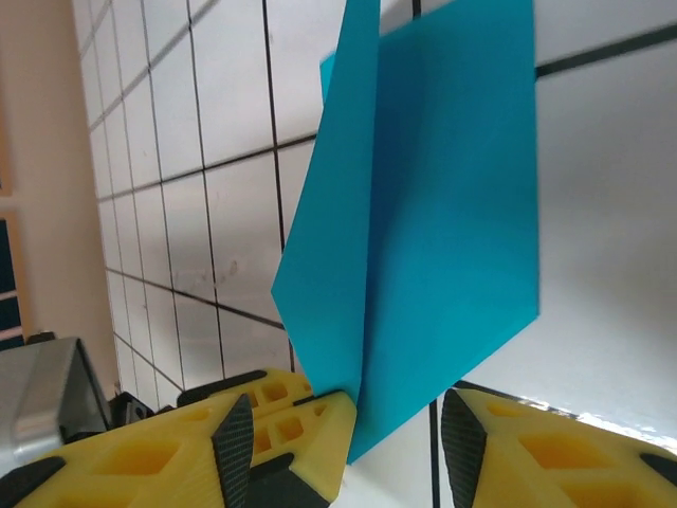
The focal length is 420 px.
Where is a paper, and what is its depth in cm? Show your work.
Location: (407, 275)
Edge pixels: (405, 26), (405, 420)
Size in the image = 420 − 26 = 394 px
Real size ≈ 15.3 cm
Depth = focal length × real size ÷ size in the image = 420 × 15.3 ÷ 394 = 16.3 cm
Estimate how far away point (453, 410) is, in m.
0.09
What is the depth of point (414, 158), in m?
0.15
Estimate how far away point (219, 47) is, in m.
0.26
